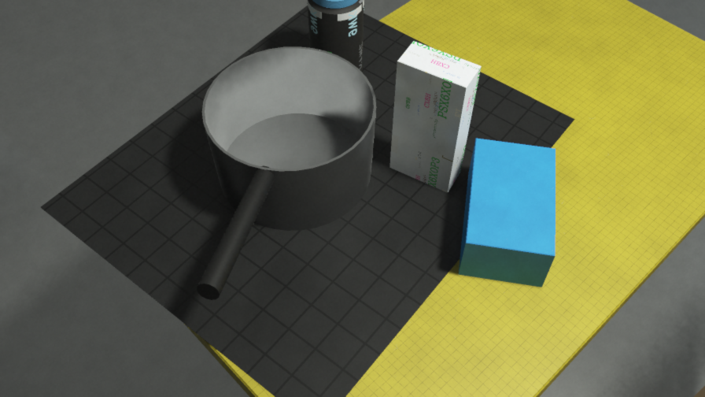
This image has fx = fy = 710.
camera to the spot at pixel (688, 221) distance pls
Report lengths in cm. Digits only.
85.9
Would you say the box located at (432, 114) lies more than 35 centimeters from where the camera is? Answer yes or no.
Yes
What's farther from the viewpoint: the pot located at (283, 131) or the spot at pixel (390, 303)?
pot located at (283, 131)
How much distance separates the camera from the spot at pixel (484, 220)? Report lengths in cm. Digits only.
77.7
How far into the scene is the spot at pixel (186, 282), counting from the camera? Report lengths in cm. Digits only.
80.4
